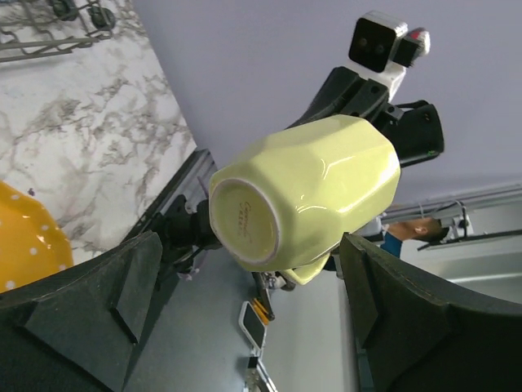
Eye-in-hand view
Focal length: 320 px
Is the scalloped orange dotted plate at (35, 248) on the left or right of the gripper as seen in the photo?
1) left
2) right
1)
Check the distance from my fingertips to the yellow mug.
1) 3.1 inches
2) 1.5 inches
2)
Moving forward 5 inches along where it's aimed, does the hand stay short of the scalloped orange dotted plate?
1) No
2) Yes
1)
